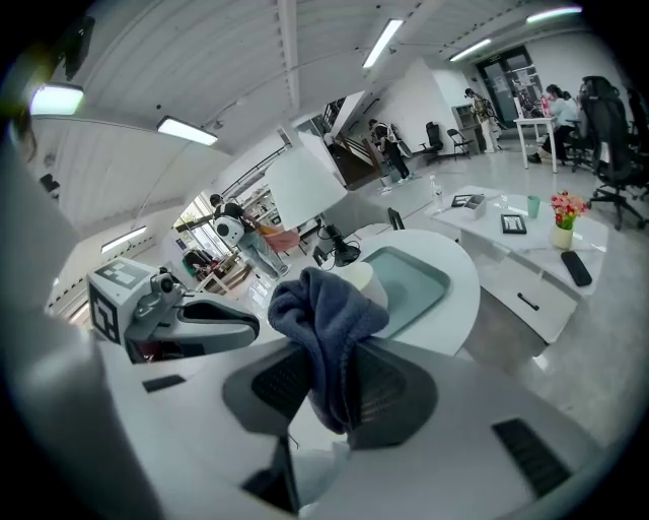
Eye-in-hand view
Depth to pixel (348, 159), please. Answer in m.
4.246 meters.
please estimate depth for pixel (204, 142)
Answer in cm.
158.9 centimeters.
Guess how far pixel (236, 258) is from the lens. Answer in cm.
408.7 centimeters.
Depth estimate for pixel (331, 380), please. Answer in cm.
8.7 centimeters.
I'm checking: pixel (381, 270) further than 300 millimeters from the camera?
Yep.
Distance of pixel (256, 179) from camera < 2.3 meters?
Nope.
